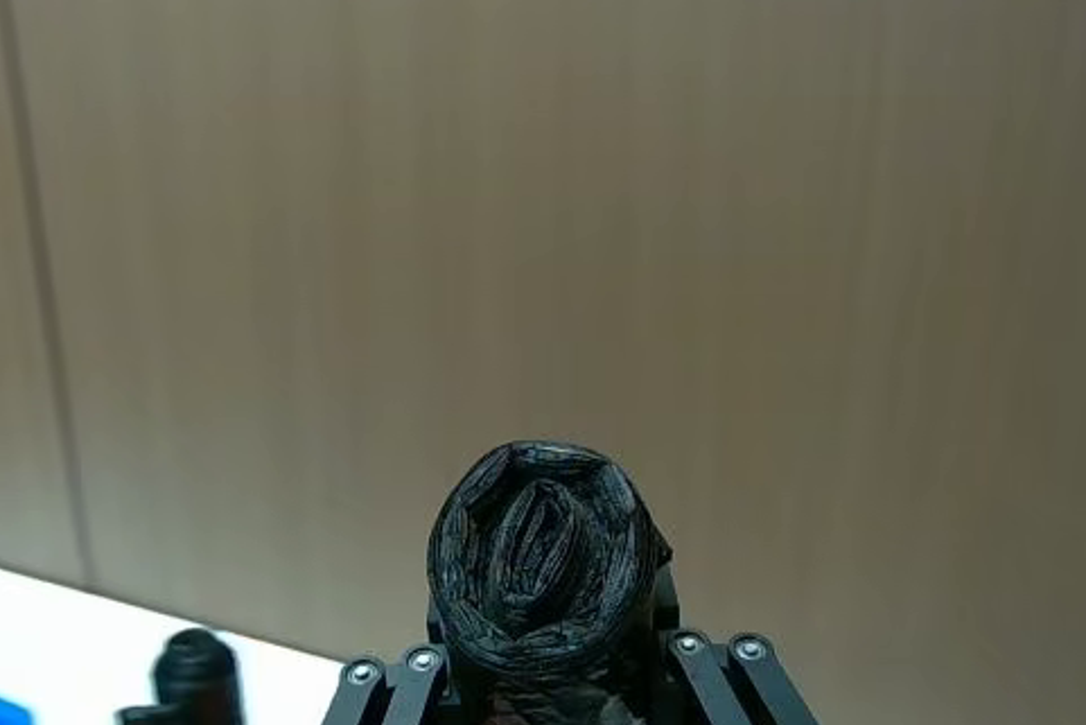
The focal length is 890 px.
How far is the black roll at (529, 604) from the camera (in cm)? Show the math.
True size ≈ 3.1 cm
Edges: (438, 612), (650, 595)
Apparent size = √((650 − 438)² + (612 − 595)²) = 213 px
Distance from the camera = focal length × true size / apparent size = 890 × 3.1 / 213 = 13.0 cm
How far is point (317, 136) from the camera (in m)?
0.54
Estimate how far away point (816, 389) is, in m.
0.46
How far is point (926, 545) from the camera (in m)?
0.46
